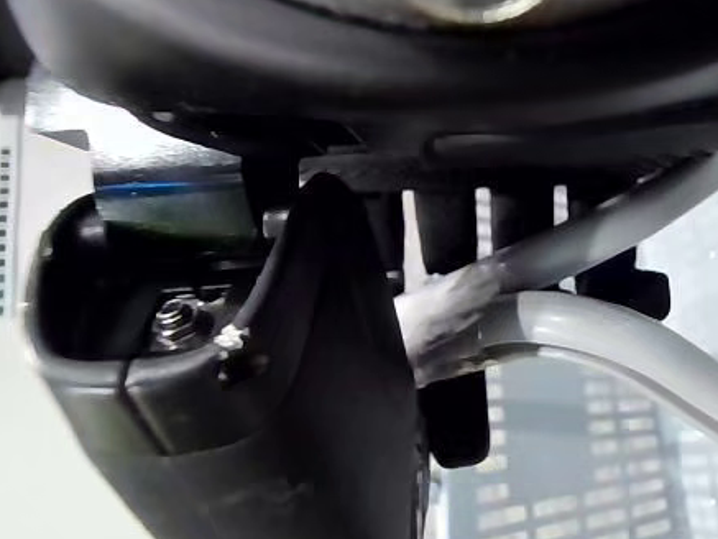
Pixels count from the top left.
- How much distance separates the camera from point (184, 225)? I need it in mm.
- Point (184, 225) lies at roughly 67 mm from the camera.
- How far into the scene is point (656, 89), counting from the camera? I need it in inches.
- Along the camera's viewing axis, point (656, 89) is 1.9 in out.
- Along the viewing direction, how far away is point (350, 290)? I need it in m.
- Along the camera's viewing axis, point (350, 290) is 0.069 m out.
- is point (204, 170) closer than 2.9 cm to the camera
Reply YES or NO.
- NO
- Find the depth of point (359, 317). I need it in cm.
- Relative to the camera, point (359, 317) sits at a depth of 7.1 cm.
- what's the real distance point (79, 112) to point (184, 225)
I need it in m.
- The estimated distance from point (184, 225) to point (79, 112) is 0.019 m.
